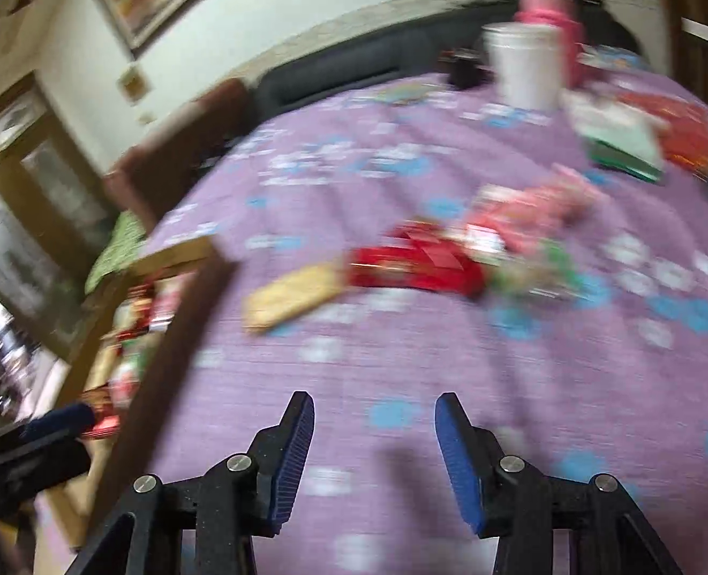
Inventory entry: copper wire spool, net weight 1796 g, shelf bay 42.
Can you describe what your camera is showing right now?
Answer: My gripper is over a table with a purple patterned cloth, where a golden packet, red packets and other wrapped items lie near an open box of more packets, with a white cup toward the back.
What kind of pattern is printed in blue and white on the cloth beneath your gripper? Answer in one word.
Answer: Floral
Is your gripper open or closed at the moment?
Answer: It's open.
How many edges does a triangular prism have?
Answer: A triangular prism has nine edges.
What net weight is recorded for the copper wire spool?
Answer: The recorded net weight of the copper wire spool is 1796 g.
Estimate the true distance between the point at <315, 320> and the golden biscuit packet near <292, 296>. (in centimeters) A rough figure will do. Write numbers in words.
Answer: Three centimetres.
